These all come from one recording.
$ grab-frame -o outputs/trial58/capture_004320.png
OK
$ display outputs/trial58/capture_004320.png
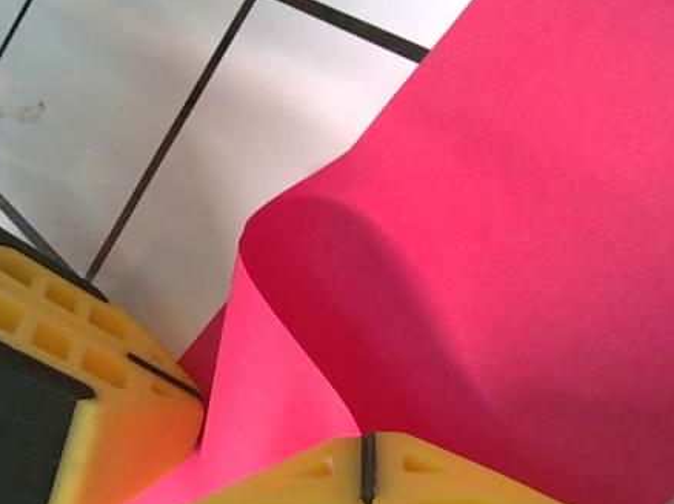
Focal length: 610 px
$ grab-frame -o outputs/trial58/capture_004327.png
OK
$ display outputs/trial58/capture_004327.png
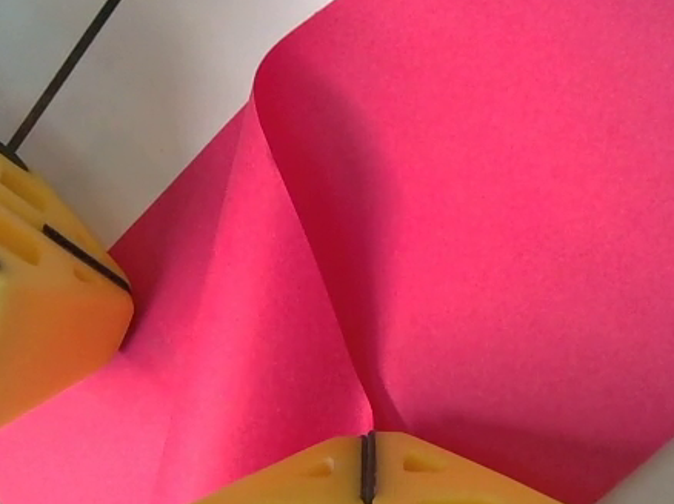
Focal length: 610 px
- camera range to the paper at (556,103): 100 mm
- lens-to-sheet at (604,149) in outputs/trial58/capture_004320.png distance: 113 mm
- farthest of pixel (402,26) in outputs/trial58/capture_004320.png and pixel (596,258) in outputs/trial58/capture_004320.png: pixel (402,26) in outputs/trial58/capture_004320.png
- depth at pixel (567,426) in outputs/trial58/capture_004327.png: 91 mm
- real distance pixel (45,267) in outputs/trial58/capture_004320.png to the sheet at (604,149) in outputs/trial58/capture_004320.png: 127 mm
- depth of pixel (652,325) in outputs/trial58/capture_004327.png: 89 mm
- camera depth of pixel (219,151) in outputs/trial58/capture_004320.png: 163 mm
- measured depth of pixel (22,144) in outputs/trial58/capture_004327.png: 148 mm
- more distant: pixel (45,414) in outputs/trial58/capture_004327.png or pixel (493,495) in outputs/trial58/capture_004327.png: pixel (45,414) in outputs/trial58/capture_004327.png
